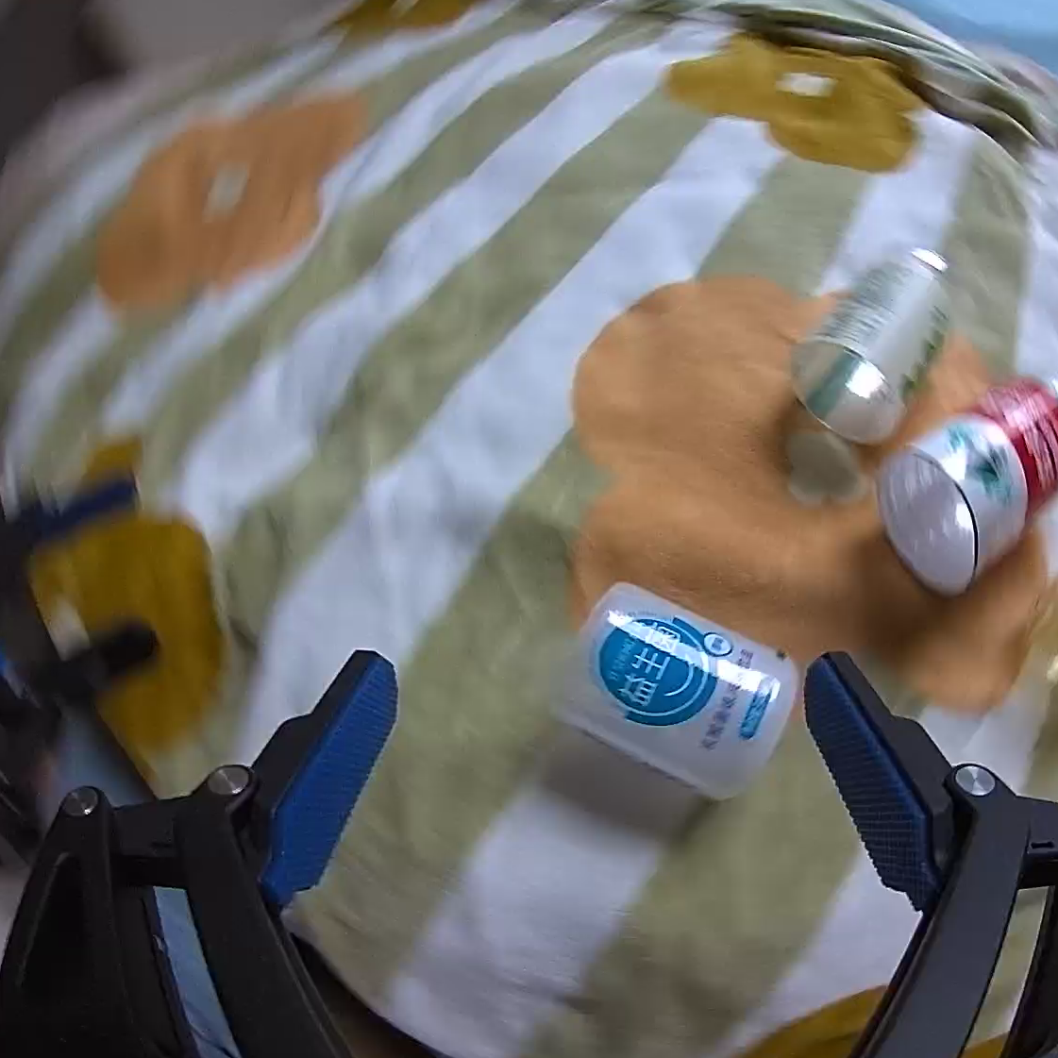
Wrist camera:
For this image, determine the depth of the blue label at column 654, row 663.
15.1 cm
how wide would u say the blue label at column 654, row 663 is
3.2 cm
